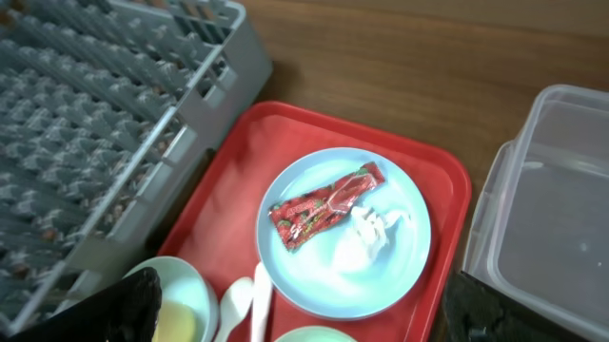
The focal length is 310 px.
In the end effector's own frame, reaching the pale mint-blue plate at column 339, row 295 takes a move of 3.8 cm to the right, 17.8 cm down and 16.3 cm forward.
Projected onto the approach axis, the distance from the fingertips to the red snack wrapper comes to 22.8 cm.
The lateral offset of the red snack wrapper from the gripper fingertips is 0.8 cm to the right.
